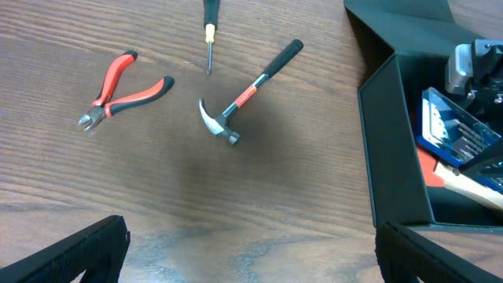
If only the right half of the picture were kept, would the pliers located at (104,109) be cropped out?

Yes.

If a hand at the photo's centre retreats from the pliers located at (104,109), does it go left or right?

Right.

